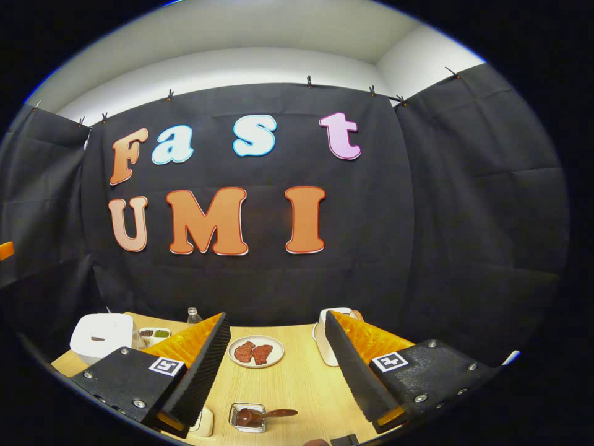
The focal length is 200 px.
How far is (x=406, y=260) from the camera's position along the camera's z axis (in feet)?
2.690

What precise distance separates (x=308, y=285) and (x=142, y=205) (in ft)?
2.930

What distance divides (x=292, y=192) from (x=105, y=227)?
108.5 centimetres

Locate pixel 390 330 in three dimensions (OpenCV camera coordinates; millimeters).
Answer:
(518, 635, 820)

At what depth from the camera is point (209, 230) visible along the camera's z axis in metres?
0.755

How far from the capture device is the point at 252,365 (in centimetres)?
45.4

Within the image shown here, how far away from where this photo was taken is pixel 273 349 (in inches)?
21.87

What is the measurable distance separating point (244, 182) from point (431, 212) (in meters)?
0.822

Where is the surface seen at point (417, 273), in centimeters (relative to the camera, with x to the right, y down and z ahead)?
(56.8, 25.7, 76.9)

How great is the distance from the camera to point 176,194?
0.741 m

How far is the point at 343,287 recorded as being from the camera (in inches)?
31.56

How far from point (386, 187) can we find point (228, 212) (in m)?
0.699

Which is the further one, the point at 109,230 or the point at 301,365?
the point at 109,230

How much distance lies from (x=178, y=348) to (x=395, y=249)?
90.8cm

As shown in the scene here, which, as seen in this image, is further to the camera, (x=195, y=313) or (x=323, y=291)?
(x=323, y=291)

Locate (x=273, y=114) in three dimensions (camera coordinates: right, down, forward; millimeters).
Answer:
(-92, -555, 765)

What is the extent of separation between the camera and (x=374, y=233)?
2.669ft

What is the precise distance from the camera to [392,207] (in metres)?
0.823

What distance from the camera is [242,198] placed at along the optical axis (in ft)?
2.485

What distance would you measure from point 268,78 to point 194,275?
1.227 meters

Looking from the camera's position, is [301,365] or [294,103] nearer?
[301,365]
